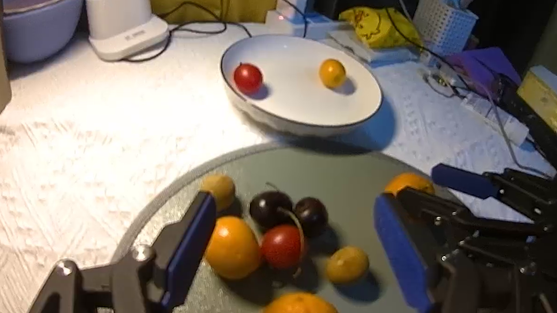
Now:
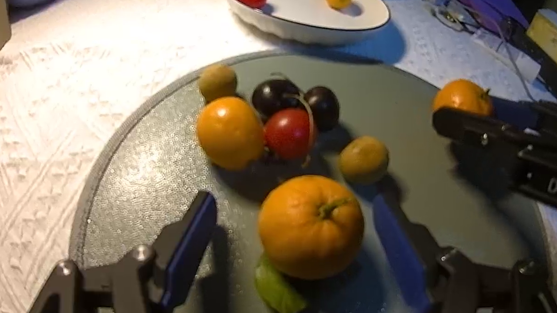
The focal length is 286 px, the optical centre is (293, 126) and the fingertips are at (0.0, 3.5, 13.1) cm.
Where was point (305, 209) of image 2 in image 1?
out of view
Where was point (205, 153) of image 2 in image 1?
[210, 266]
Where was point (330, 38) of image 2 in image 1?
[323, 133]
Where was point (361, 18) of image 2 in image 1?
[354, 99]
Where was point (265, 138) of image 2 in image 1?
[261, 251]
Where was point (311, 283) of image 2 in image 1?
out of view
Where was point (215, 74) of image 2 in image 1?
[215, 188]
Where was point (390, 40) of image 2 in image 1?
[381, 122]
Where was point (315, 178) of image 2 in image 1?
[304, 297]
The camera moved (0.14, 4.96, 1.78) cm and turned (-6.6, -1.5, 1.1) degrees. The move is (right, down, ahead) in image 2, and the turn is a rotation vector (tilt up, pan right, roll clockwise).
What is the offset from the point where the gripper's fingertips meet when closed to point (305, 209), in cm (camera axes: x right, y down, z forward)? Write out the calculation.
Same point in image 1: out of view, so can't triangulate
Depth by eye ≈ 10.0 cm
Right of the camera = (x - centre x) * depth / focal length = (305 - 293) * 10.0 / 286 = 0.4 cm
Down from the camera = (y - centre y) * depth / focal length = (209 - 126) * 10.0 / 286 = 2.9 cm
Offset = (right, down, depth) - fingertips = (0.4, 2.9, 10.0) - (0.0, 3.5, 13.1) = (0.4, -0.6, -3.1) cm
Would the fingertips close on that exact spot? maybe
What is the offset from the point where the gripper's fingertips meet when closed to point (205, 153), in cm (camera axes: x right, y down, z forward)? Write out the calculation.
Same point in image 1: (210, 266)
Lens distortion: too large to triangulate
Depth by eye ≈ 13.3 cm
Right of the camera = (x - centre x) * depth / focal length = (205 - 293) * 13.3 / 286 = -4.1 cm
Down from the camera = (y - centre y) * depth / focal length = (153 - 126) * 13.3 / 286 = 1.3 cm
Offset = (right, down, depth) - fingertips = (-4.1, 1.3, 13.3) - (0.0, 3.5, 13.1) = (-4.1, -2.2, 0.2) cm
Would the fingertips close on that exact spot? no
